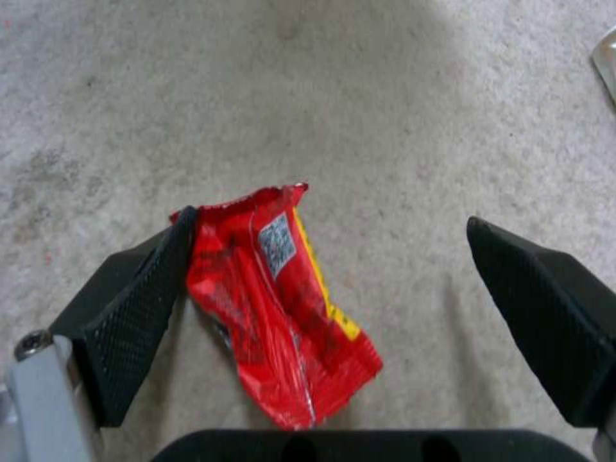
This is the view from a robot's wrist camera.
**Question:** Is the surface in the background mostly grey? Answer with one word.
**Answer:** Yes

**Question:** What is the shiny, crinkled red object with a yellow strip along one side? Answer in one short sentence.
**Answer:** It is a wrapper.

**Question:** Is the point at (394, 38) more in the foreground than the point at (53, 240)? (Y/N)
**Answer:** N.

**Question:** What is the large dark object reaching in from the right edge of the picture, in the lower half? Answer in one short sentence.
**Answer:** It is a finger of the gripper.

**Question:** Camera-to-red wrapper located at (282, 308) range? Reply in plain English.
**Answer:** I'd estimate 10.7 cm.

